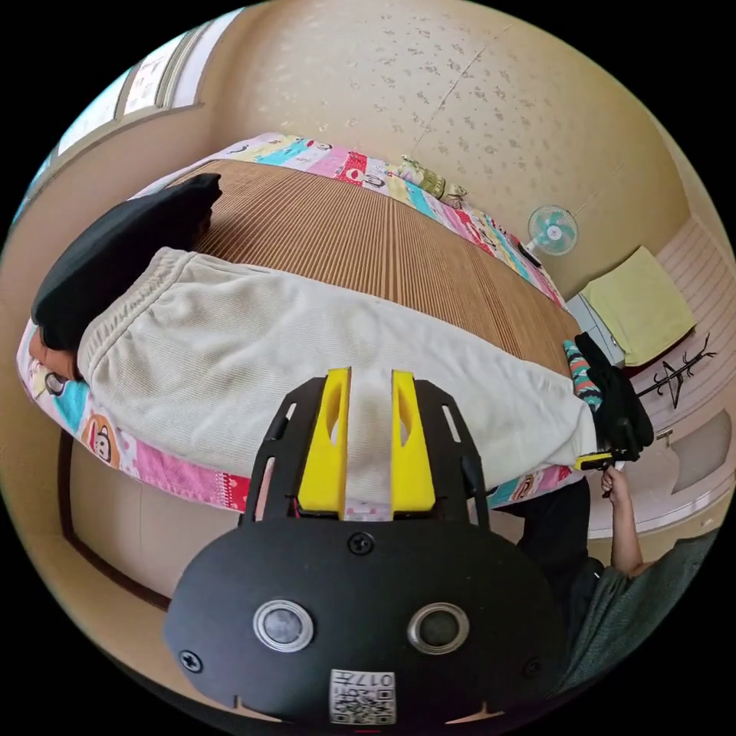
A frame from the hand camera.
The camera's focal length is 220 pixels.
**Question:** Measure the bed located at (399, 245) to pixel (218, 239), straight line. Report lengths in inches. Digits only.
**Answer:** 19.4

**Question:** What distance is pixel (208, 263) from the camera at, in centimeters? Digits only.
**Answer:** 25.2

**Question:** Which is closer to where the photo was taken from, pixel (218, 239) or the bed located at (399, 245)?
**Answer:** pixel (218, 239)

